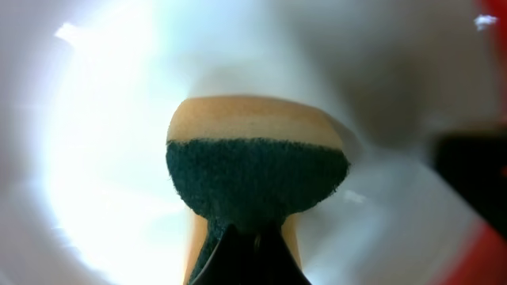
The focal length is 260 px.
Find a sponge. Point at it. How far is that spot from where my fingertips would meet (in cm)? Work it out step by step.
Where the fingertips would meet: pixel (251, 234), depth ~ 9.5 cm
Sponge: pixel (257, 163), depth ~ 8.8 cm
Forward = object depth - fingertip depth = 8.8 - 9.5 = -0.7 cm
Right of the fingertips ~ 0.2 cm
Down from the fingertips ~ -2.7 cm
Total distance = sqrt(forward**2 + right**2 + down**2) = sqrt((-0.7)**2 + 0.2**2 + (-2.7)**2) = 2.8 cm
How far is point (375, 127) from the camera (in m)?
0.10
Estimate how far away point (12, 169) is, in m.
0.10
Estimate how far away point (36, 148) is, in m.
0.09
